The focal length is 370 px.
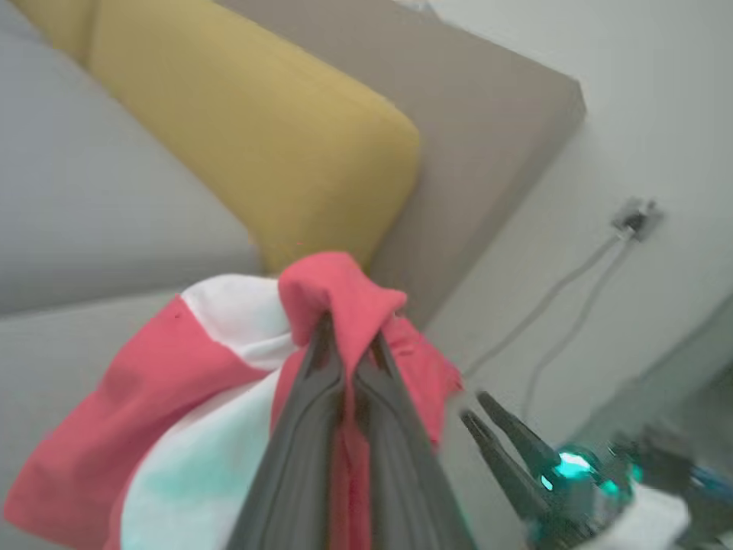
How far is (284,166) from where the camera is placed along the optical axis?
29.77 inches

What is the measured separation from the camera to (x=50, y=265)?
46.3 centimetres

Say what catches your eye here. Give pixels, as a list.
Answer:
- garment (201,382)

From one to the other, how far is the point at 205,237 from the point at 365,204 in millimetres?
364

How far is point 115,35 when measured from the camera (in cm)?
103.1

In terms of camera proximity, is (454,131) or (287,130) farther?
(454,131)

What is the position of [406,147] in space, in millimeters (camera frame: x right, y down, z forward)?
(89, -287, 861)

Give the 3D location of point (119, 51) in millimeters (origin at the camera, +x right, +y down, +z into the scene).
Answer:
(-702, -638, 1028)

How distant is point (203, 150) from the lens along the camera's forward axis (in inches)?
34.27

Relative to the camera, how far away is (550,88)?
771mm

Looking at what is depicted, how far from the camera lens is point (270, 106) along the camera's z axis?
763mm

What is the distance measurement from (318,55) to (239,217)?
535mm

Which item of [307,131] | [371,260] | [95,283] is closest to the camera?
[95,283]

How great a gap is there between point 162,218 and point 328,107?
0.377 m

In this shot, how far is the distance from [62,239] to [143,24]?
0.786m

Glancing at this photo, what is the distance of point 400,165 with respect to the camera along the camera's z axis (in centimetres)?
88.3

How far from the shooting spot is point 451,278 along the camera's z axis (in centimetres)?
100.1

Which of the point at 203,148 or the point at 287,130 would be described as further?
the point at 203,148
